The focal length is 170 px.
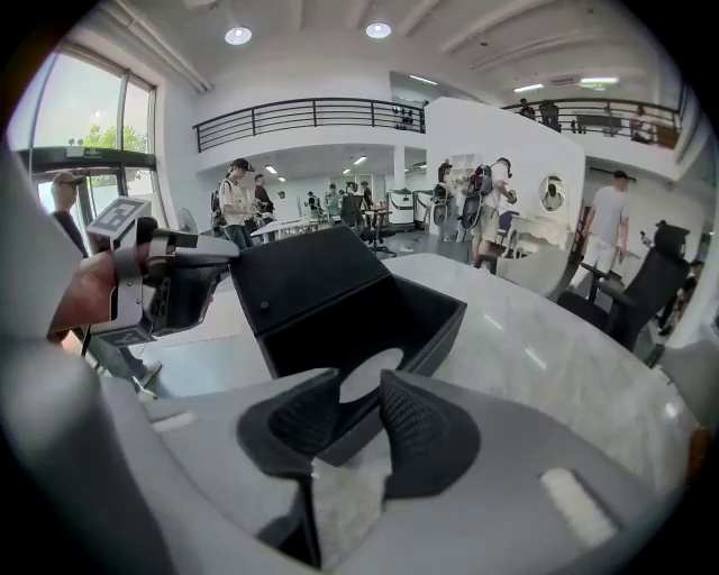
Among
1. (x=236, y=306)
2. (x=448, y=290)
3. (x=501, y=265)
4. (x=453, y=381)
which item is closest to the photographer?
(x=453, y=381)

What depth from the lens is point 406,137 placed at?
377.9 cm

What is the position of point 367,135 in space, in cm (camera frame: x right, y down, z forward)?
(20.5, -394.1, 355.6)

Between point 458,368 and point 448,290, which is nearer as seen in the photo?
point 458,368

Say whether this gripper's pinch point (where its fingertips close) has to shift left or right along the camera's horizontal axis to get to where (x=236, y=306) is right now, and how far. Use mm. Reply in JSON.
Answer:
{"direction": "left", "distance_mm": 1460}

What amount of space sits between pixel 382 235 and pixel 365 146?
3.54 metres

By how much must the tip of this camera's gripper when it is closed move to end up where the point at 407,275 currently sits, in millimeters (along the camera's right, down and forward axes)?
(142, -83, 369)

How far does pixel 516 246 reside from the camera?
217.6 cm

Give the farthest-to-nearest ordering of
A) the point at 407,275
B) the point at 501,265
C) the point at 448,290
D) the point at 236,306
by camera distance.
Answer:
the point at 236,306, the point at 501,265, the point at 407,275, the point at 448,290

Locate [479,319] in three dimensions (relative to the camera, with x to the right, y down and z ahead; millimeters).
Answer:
(243, 68, 302)

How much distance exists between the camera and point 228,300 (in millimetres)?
1879

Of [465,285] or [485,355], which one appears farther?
[465,285]

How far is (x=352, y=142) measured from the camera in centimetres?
355.3

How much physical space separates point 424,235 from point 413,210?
2.795ft

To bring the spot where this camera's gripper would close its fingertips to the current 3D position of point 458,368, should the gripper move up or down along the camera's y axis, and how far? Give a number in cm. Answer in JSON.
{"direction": "down", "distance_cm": 7.1}

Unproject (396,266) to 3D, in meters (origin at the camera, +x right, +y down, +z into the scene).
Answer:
(0.114, -0.062, 0.530)

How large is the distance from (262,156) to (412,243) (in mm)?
4301

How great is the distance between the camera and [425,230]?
4.30 metres

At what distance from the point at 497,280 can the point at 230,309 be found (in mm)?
2319

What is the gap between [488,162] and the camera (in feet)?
7.97

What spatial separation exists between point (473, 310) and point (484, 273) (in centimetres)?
22.7

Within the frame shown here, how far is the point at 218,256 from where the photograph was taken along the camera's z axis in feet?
0.51

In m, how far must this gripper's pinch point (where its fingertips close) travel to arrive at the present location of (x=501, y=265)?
1.16

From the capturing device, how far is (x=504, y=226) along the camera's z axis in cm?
253.0

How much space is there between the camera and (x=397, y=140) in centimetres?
378.2

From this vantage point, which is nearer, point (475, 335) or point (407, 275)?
point (475, 335)

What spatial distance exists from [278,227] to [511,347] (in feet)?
6.31
